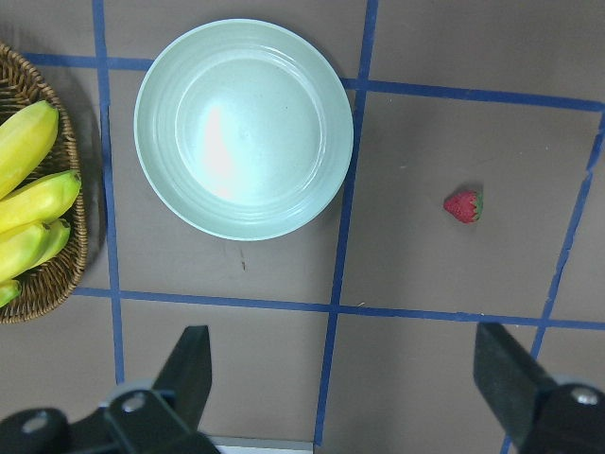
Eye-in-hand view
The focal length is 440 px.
[request] How far is the small red green-capped strawberry displaced vertically from the end effector's aim, in the end effector frame?
[reply] Up 0.2 centimeters
[request] how much do we translate the arm in the plane at right angles to the fingers to target the plate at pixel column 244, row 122
[reply] Left 8.0 centimeters and up 8.0 centimeters
[request] Question for the scene: gripper goes 49 centimeters ahead in its facing direction — is the small red green-capped strawberry still beyond it? Return a boolean.
[reply] False
[request] Could you work out how far sideways the hand needs to shift to line up with the small red green-capped strawberry?
[reply] Right 13.2 centimeters
[request] How far forward is the plate, measured from the fingertips along where the gripper points?
[reply] ~27.8 centimeters
